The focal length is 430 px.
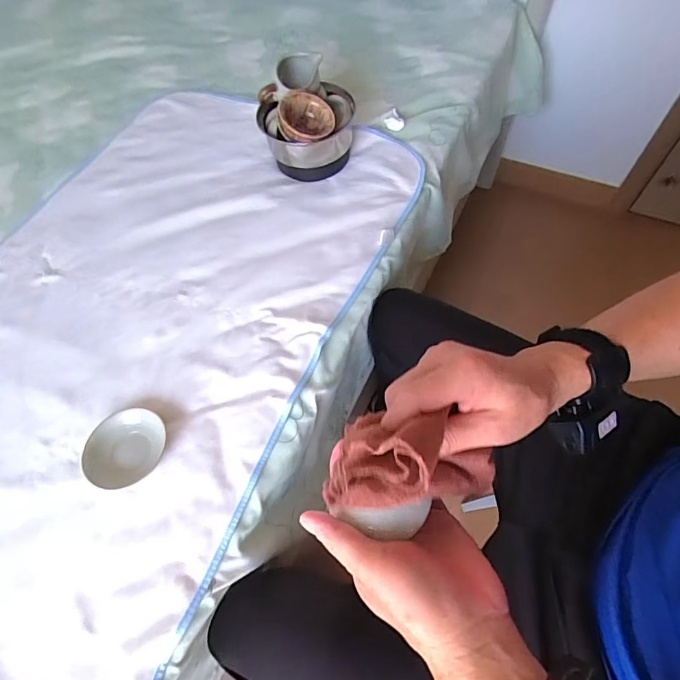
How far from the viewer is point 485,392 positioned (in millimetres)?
295

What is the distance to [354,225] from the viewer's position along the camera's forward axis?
697 millimetres

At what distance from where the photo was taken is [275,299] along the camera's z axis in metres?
0.632

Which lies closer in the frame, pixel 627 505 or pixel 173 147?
pixel 627 505

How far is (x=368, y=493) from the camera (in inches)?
10.51

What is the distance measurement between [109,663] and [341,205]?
25.78 inches

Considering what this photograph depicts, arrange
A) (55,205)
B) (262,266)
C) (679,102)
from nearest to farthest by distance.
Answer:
(262,266)
(55,205)
(679,102)

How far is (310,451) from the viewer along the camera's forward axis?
0.630 metres

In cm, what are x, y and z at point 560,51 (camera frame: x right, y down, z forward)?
(57.8, -75.6, 114.0)

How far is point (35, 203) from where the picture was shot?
29.63 inches

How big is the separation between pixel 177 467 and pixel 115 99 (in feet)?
2.578

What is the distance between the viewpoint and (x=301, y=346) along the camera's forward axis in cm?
59.0

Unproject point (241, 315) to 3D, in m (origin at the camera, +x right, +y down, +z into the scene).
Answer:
(-0.141, -0.035, 0.623)

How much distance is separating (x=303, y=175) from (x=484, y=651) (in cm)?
69.1

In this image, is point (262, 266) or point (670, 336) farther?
point (262, 266)

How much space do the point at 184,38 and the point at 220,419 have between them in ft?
3.151

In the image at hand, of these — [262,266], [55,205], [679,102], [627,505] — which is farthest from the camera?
[679,102]

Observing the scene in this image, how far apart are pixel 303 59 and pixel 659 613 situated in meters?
0.806

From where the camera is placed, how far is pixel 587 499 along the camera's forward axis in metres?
0.408

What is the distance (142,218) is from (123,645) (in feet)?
1.951

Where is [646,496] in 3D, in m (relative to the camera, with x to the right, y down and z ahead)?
(0.274, 0.140, 0.389)

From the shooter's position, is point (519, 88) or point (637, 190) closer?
point (519, 88)

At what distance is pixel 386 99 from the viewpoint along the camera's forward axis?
2.782 ft
